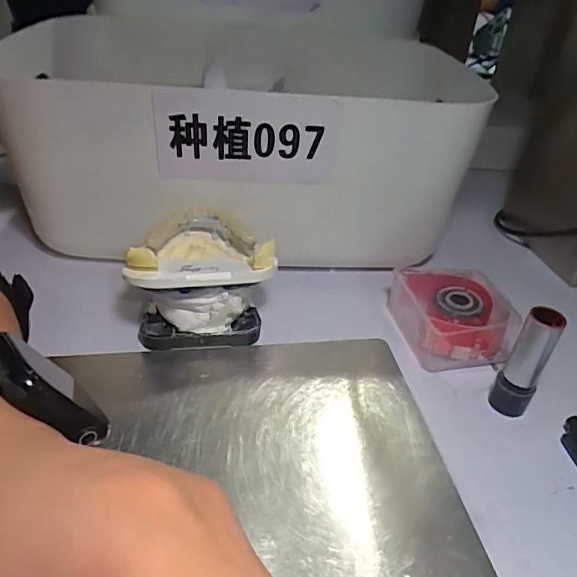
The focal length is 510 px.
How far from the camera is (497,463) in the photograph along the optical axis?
0.24 metres

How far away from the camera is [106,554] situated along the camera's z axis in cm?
9.4

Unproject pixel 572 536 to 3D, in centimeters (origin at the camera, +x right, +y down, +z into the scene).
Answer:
(11.8, 10.3, 21.0)

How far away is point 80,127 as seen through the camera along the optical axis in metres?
0.26

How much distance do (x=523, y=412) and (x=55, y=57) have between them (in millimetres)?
438

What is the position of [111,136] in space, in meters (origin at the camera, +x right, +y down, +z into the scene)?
(-0.093, -0.080, 0.266)

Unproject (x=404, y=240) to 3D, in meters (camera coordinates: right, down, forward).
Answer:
(0.079, -0.033, 0.344)

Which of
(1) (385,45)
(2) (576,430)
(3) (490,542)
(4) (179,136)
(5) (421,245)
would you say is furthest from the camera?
(1) (385,45)

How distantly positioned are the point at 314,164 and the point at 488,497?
0.634 feet

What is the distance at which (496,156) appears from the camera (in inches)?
19.02

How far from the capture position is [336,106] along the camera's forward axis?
0.873 feet

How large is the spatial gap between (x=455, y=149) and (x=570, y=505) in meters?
0.20

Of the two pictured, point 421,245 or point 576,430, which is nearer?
point 576,430

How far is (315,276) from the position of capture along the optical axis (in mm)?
352

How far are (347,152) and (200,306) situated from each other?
12.0cm

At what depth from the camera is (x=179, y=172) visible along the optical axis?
292 millimetres

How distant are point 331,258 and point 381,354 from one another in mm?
84

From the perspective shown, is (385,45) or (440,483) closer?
(440,483)

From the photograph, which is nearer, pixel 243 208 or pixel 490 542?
pixel 490 542

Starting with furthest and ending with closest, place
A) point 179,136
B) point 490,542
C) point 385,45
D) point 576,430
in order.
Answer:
1. point 385,45
2. point 179,136
3. point 576,430
4. point 490,542

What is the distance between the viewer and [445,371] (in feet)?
0.93

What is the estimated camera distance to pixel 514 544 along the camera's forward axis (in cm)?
20.6

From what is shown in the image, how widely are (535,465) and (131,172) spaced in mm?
257
